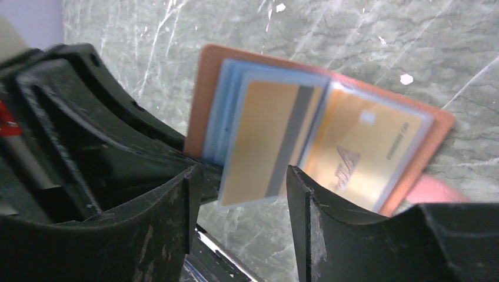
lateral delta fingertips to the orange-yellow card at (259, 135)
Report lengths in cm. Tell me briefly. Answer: About 0.9 cm right, I think.
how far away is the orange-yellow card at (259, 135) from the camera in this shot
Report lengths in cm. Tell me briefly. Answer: The camera is 16.0 cm from the orange-yellow card at (259, 135).
